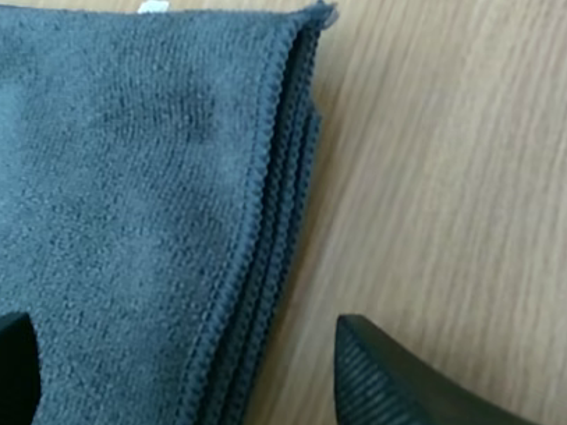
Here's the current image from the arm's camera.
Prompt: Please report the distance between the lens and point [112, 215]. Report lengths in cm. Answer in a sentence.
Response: Point [112, 215] sits 14.9 cm from the camera.

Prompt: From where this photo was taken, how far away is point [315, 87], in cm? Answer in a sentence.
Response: From the viewpoint of this photo, point [315, 87] is 14.7 cm away.

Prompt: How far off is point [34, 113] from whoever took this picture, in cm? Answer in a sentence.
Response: In this image, the depth of point [34, 113] is roughly 16.8 cm.

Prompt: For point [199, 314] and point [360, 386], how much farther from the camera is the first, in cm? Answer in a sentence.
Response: The depth of point [199, 314] exceeds that of point [360, 386] by 3.2 cm.

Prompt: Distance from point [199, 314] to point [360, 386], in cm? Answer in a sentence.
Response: Point [199, 314] lies at a distance from point [360, 386] of about 4.7 cm.

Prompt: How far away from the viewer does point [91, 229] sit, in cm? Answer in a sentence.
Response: From the look of it, point [91, 229] is 15.1 cm from the camera.

